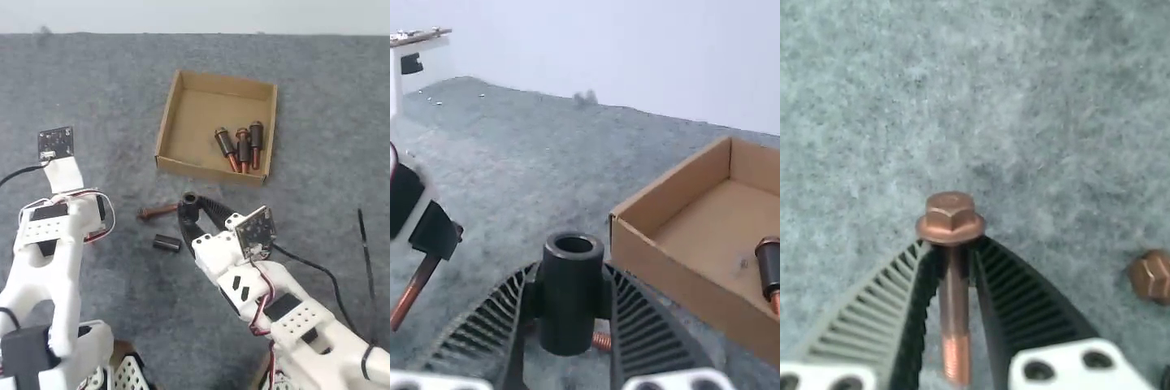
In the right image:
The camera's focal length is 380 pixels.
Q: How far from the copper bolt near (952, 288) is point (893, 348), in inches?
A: 1.5 in.
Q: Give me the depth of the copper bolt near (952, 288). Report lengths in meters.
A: 0.114 m.
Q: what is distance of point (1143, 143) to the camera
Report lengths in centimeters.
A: 14.1 cm.
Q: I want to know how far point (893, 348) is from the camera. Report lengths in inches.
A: 3.1 in.
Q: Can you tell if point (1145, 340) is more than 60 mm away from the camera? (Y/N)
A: Y.
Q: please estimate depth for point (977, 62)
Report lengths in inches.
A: 5.6 in.
